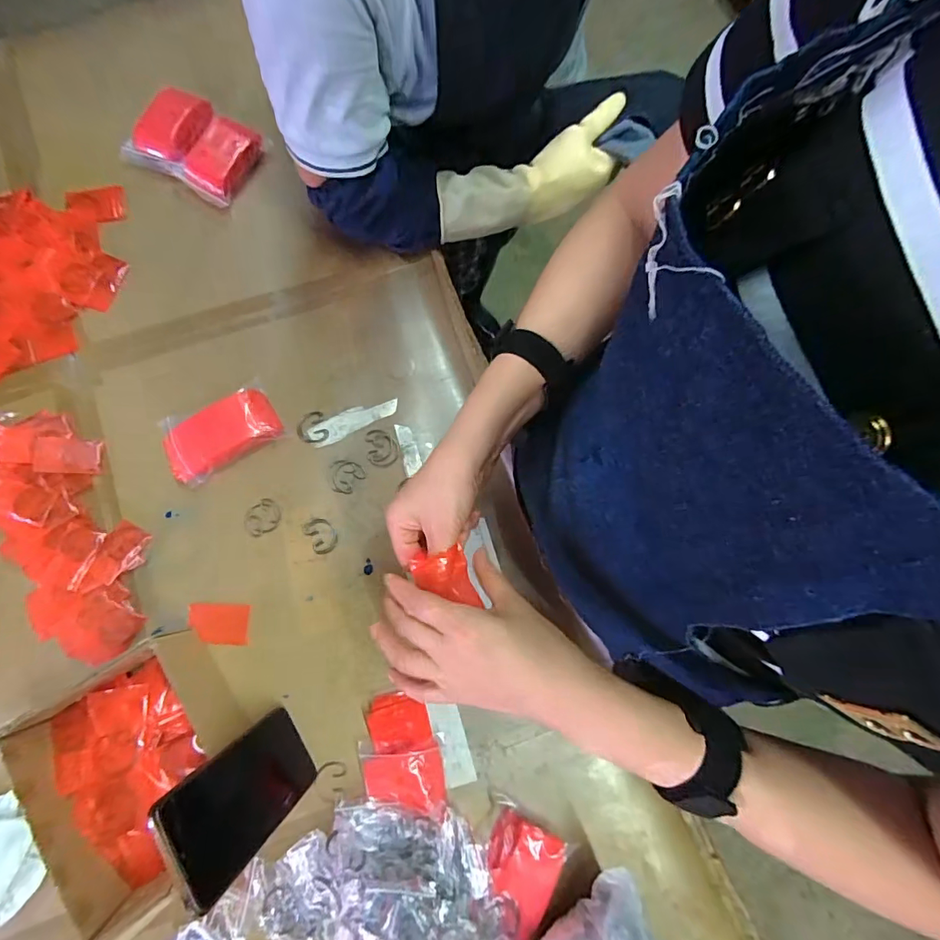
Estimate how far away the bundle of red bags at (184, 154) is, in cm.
60.9
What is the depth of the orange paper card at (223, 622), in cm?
49.0
